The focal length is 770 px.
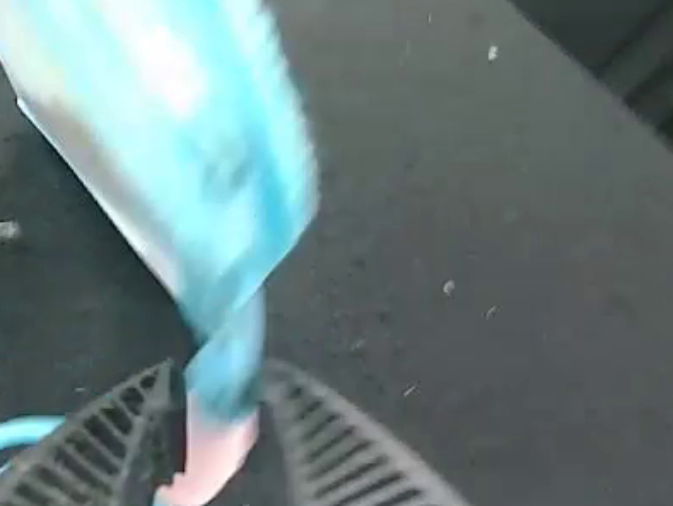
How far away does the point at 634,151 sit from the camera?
1.436 ft

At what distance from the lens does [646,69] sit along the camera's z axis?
2.225 ft

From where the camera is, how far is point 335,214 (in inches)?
13.38

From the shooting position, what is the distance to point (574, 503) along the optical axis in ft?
0.997

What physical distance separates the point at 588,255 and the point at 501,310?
2.56 inches

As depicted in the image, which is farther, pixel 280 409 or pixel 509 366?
pixel 509 366

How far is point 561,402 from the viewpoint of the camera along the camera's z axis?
328 mm

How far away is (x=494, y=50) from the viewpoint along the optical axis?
445mm

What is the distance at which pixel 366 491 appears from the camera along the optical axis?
0.099m

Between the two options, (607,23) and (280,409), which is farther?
(607,23)

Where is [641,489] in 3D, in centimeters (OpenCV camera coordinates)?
(11.8, 9.2, 31.9)

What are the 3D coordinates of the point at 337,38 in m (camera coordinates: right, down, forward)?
(0.000, -0.111, 0.405)

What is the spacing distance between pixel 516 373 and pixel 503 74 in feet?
0.602

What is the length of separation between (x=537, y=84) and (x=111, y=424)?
380 mm

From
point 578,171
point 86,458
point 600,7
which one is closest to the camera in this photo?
point 86,458

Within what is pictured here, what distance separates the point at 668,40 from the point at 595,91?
0.245 metres

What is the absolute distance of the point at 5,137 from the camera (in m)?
0.299

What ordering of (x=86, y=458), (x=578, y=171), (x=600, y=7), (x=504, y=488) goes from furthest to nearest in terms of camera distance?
1. (x=600, y=7)
2. (x=578, y=171)
3. (x=504, y=488)
4. (x=86, y=458)

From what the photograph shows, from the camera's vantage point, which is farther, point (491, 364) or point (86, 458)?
point (491, 364)

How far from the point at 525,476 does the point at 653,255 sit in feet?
0.492

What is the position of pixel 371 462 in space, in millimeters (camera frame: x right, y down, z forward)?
(5, 28, 105)

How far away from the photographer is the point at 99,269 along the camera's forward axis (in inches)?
11.14

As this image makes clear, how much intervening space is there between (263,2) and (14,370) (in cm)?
23.6
